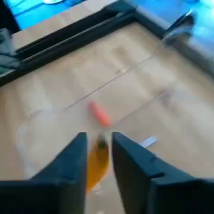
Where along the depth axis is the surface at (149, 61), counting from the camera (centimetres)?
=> approx. 38.5 centimetres
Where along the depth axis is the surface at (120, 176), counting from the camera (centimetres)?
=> approx. 9.0 centimetres
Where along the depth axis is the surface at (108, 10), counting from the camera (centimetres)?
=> approx. 47.4 centimetres
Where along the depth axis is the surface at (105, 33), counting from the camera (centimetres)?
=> approx. 45.0 centimetres
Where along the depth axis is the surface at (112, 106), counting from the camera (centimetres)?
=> approx. 33.4 centimetres
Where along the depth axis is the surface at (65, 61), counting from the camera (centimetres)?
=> approx. 41.9 centimetres
